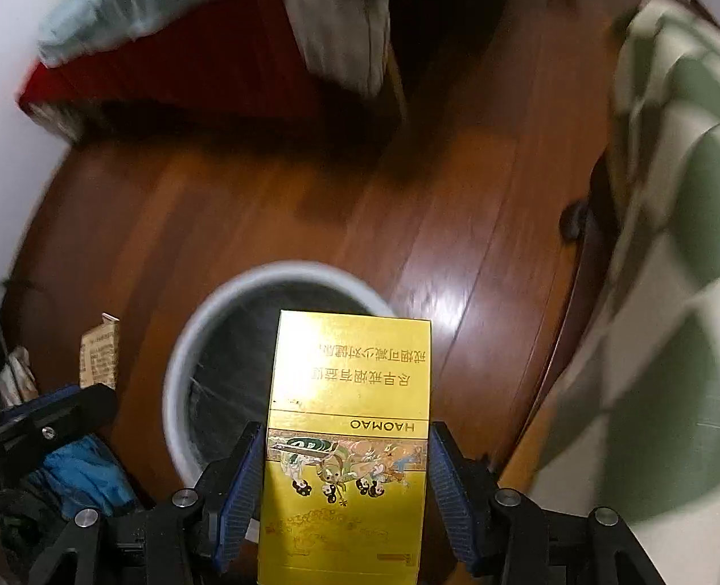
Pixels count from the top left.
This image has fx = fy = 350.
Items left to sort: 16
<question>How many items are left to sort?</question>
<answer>16 items</answer>
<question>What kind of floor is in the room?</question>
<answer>It is a shiny reddish-brown wooden floor.</answer>
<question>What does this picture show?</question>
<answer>A gripper holds a yellow box with printed figures on it above a round bin, with furniture and fabric around it.</answer>
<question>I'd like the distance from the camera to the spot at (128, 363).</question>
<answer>26.4 in</answer>
